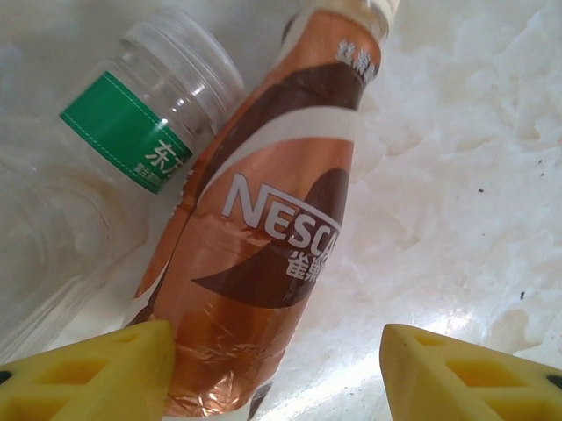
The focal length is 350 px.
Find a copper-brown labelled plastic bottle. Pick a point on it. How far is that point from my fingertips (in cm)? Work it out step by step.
Where the fingertips would meet: at (278, 339), depth ≈ 9.4 cm
Copper-brown labelled plastic bottle: at (264, 254), depth ≈ 9.4 cm
Ahead = object depth − fingertip depth = 9.4 − 9.4 = 0.0 cm
Right of the fingertips ≈ -0.4 cm
Down from the fingertips ≈ -2.3 cm
Total distance = √(ahead² + right² + down²) = √(0.0² + (-0.4)² + (-2.3)²) = 2.3 cm
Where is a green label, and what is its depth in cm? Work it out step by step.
Position in the image: (132, 132)
Opposite edges: (106, 158), (148, 108)
Span in the image = √((148 − 106)² + (158 − 108)²) = 65 px
True span ≈ 1.8 cm
Depth = focal length × true span / span in the image = 350 × 1.8 / 65 = 9.7 cm
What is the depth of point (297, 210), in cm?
9.7
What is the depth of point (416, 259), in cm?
16.9
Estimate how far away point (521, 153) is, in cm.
17.7
